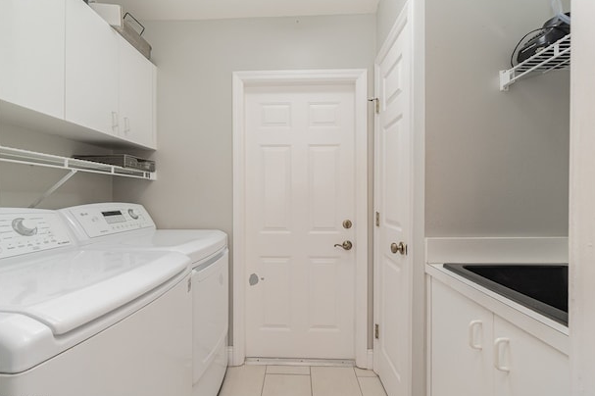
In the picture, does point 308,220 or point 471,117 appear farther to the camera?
point 308,220

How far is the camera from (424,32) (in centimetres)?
126

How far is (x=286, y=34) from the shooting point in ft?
6.90

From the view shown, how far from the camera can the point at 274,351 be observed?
2.14 meters

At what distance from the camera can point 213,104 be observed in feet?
6.97

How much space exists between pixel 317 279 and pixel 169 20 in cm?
220

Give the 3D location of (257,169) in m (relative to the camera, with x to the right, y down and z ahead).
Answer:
(-0.30, -0.22, 2.17)

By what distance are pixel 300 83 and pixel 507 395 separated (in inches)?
79.9

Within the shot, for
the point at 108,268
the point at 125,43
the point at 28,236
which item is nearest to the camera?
the point at 108,268

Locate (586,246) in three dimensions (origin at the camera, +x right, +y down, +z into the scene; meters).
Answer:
(0.37, 0.06, 0.37)

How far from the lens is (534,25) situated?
1.24 m

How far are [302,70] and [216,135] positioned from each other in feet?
2.58

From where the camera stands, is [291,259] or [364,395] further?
[291,259]

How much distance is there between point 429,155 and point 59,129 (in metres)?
1.81

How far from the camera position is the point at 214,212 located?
2.11 metres

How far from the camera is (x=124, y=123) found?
1730mm

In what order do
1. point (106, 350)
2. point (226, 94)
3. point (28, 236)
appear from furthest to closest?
point (226, 94)
point (28, 236)
point (106, 350)

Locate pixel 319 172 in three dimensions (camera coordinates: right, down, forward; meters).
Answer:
(0.16, -0.19, 2.16)

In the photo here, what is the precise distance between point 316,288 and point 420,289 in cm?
96

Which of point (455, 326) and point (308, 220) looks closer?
point (455, 326)

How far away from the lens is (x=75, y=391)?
601 millimetres

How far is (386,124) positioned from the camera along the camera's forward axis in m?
1.83

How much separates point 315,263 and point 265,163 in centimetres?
84
